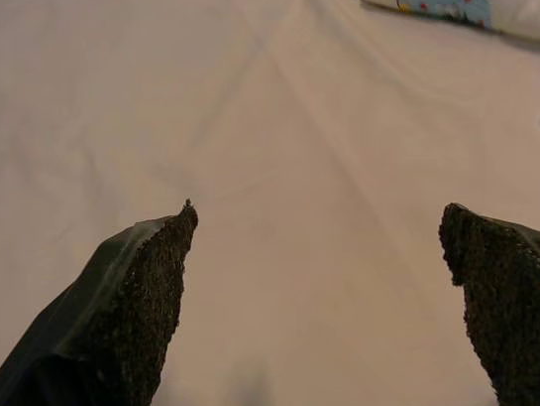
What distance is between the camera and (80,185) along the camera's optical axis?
1.551 feet

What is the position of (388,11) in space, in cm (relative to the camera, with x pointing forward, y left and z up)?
(59.4, -17.9, 28.9)

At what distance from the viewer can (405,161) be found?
17.90 inches

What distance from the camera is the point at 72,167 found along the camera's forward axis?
1.601 ft

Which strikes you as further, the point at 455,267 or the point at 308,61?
the point at 308,61

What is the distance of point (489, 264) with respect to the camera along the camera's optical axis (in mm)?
84

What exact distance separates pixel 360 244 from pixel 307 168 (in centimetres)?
11.0

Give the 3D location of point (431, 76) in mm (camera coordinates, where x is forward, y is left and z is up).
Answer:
(517, -211, 164)

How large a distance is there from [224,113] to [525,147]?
0.359 meters

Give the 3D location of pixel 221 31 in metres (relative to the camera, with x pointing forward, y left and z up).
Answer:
(0.613, 0.075, 0.264)

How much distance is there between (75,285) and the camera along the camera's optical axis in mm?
69

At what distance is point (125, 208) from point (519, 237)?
428mm

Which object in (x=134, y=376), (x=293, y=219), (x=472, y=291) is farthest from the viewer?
(x=293, y=219)

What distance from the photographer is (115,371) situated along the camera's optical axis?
65 millimetres

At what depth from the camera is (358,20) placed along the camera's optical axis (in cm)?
59.3

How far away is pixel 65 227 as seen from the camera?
0.444 meters

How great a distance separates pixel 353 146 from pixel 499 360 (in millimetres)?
409

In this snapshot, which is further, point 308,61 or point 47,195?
point 308,61

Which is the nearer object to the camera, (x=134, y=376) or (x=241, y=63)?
(x=134, y=376)

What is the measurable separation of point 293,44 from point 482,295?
55.4cm

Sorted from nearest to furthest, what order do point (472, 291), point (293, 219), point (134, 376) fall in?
point (134, 376) < point (472, 291) < point (293, 219)

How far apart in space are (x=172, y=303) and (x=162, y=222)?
0.061 feet

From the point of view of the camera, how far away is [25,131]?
1.718 feet
